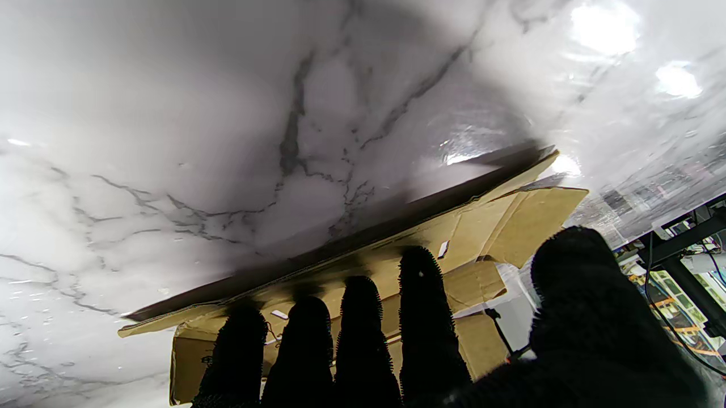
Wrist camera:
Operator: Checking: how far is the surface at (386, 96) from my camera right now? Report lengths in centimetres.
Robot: 7.1 cm.
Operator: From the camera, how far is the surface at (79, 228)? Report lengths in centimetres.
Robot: 7.2 cm.
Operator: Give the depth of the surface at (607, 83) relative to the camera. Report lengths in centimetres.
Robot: 10.1 cm.
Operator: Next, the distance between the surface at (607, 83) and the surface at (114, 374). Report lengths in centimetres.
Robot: 27.0 cm.
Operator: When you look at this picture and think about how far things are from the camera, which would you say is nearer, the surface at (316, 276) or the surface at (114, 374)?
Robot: The surface at (316, 276).
